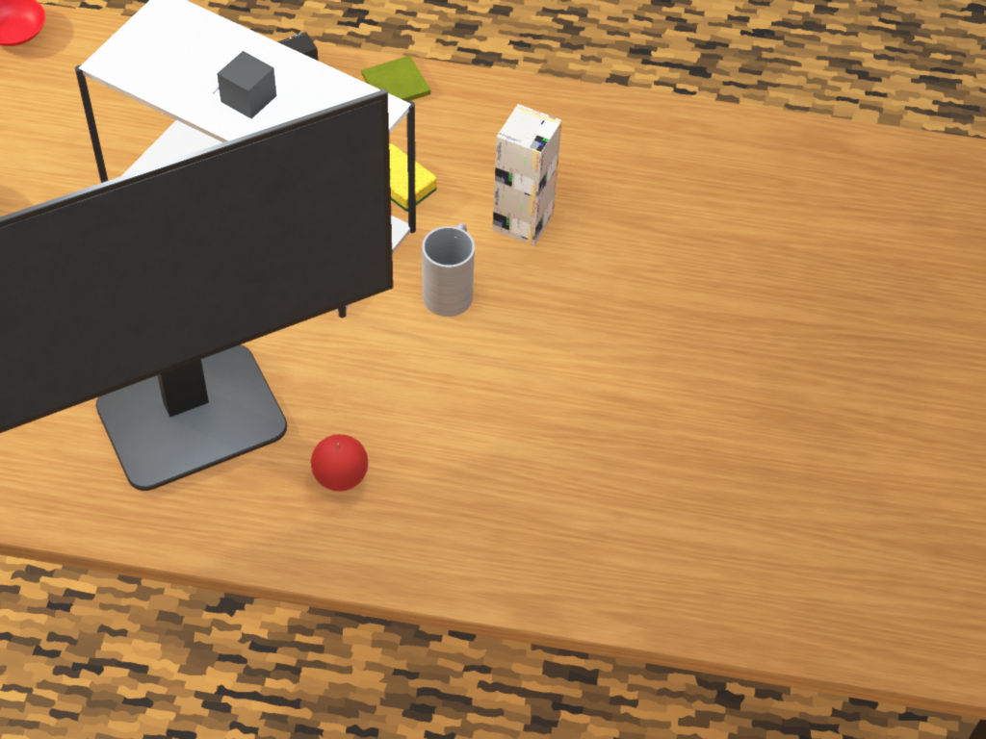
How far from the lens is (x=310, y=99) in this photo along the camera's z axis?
2310 mm

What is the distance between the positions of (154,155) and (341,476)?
25.79 inches

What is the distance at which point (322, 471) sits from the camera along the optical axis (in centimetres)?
221.8

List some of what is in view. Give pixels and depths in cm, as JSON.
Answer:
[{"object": "monitor", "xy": [193, 285], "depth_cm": 210.7}, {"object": "mug", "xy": [448, 270], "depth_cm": 234.9}]

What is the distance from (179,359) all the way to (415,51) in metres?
1.610

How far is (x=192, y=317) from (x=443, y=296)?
39.0cm

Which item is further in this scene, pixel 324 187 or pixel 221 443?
pixel 221 443

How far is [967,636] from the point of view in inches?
85.35

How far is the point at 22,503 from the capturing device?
88.08 inches

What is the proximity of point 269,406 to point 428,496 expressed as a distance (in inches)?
9.85

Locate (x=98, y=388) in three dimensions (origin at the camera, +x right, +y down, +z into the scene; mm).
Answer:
(-491, 23, 2175)

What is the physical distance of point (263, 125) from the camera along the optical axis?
7.482 ft

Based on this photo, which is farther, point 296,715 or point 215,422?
point 296,715

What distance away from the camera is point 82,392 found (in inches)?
85.25

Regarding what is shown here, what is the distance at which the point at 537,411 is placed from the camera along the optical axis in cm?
234.5

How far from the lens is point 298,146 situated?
2006 mm

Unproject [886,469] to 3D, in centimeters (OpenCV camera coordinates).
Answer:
(52.0, 13.2, 230.8)
